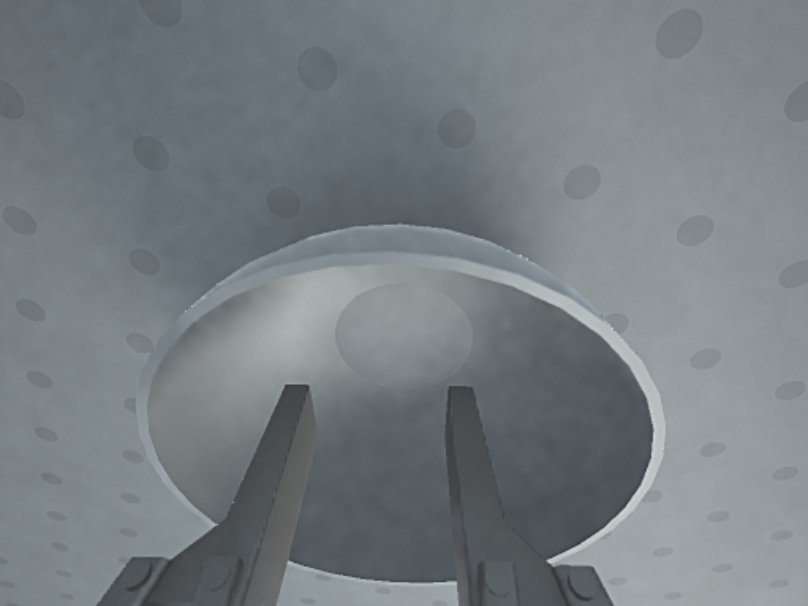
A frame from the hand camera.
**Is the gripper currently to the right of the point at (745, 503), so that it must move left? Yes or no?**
no

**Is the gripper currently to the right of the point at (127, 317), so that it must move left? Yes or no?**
yes

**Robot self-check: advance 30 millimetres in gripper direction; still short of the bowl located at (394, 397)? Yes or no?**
yes

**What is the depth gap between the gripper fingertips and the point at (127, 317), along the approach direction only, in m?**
about 0.054 metres

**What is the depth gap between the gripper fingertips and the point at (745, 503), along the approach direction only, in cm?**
about 4.7 centimetres

